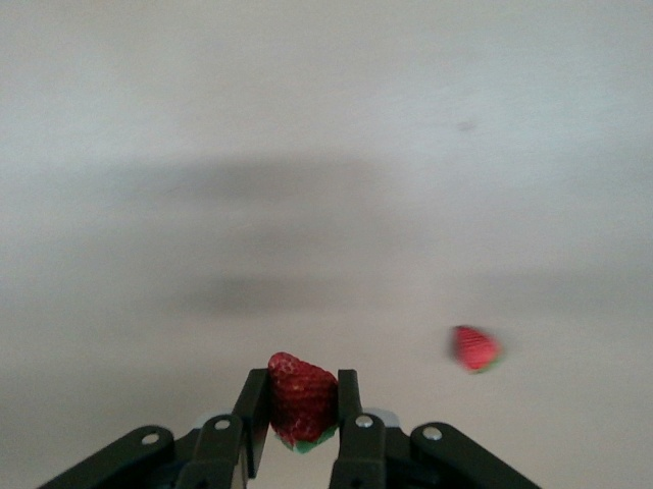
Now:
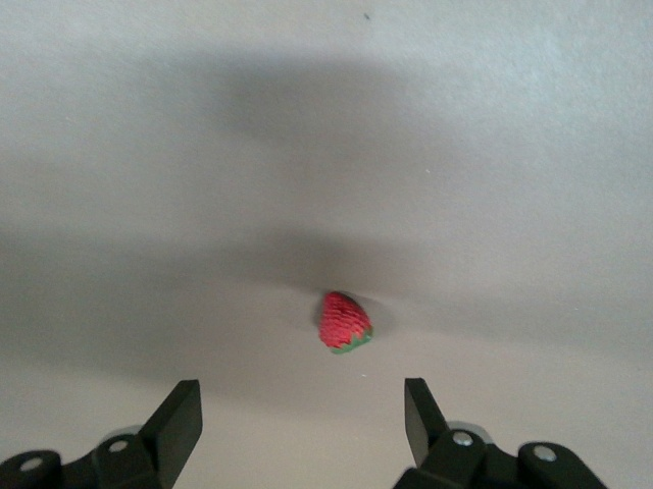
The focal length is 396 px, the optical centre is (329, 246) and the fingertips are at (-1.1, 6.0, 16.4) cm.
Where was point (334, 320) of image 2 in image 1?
[468, 348]
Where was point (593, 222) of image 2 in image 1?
out of view
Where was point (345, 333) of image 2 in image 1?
[479, 357]
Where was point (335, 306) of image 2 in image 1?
[464, 337]
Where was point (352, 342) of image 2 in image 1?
[487, 363]
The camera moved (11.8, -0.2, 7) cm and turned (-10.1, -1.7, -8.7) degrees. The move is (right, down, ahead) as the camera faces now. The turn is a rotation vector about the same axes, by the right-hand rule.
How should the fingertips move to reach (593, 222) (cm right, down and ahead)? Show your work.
Match in image 1: out of view, so can't triangulate
Depth by eye ≈ 20.9 cm
Right of the camera ≈ 14.1 cm
Down from the camera ≈ -1.3 cm
Offset = (right, down, depth) − fingertips = (14.1, -1.3, 20.9) − (-1.1, 6.0, 16.4) = (15.2, -7.3, 4.5) cm
Is that point where the fingertips would close? no
